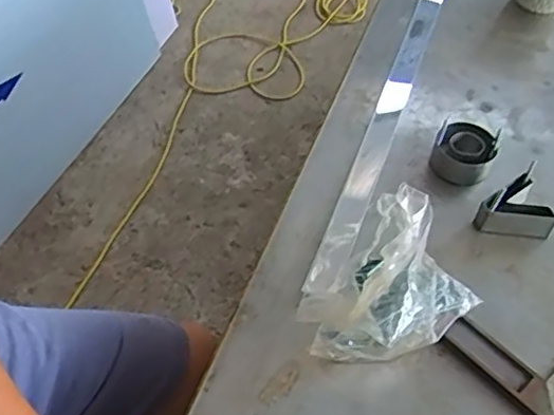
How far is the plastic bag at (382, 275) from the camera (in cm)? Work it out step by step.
Edges: (311, 355), (459, 281)
Actual size: about 12.0 cm
Size in the image = sqrt((459 - 311)^2 + (355 - 281)^2) = 165 px
Focal length: about 670 px
Depth = focal length * actual size / size in the image = 670 * 12.0 / 165 = 48.7 cm
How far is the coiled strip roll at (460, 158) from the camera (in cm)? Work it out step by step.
Edges: (472, 122), (456, 186)
Actual size: about 5.9 cm
Size in the image = sqrt((472 - 456)^2 + (186 - 122)^2) = 66 px
Depth = focal length * actual size / size in the image = 670 * 5.9 / 66 = 59.9 cm
